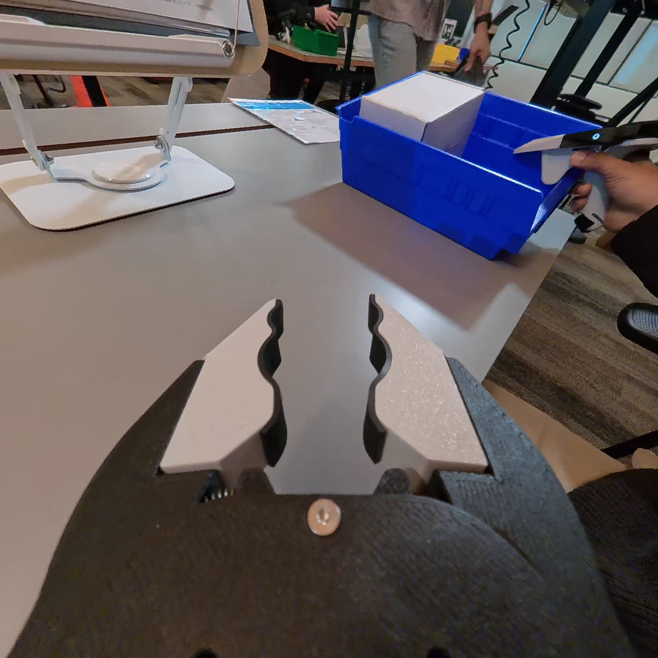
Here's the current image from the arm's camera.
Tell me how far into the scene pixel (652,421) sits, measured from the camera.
1.153 meters.

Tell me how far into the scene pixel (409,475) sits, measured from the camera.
0.066 meters.

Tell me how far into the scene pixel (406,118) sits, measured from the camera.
0.350 meters.

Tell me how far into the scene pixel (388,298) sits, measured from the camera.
0.284 meters.

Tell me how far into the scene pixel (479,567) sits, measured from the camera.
0.044 meters.

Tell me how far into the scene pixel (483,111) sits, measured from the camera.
0.429 meters.

